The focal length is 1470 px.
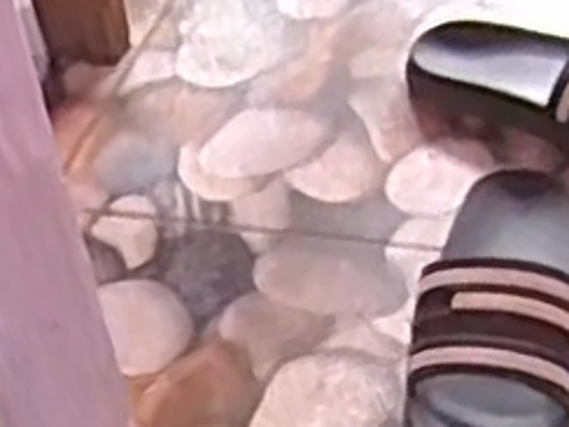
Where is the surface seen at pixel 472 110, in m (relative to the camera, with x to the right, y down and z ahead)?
(0.134, -0.074, 1.053)

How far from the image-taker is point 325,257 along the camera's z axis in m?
0.96

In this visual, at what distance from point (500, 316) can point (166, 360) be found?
0.22 metres

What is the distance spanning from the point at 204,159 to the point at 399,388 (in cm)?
27.2

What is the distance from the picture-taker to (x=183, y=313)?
3.102ft

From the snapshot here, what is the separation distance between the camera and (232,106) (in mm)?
1098

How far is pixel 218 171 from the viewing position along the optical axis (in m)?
1.04

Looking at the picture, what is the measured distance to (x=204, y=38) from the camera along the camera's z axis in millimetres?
1174

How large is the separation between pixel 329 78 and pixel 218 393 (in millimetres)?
327

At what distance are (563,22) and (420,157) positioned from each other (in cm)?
19.5

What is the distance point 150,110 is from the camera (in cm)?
110.7

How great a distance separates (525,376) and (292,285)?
196mm

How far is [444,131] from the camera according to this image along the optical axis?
1.05 meters

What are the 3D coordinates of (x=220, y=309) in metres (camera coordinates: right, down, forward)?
(-0.040, 0.061, 0.939)

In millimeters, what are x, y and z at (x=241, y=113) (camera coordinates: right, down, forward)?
(-31, -73, 1090)

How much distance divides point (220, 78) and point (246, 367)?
32.0cm

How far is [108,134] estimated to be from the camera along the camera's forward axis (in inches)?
42.98

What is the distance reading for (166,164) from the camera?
1.06 m
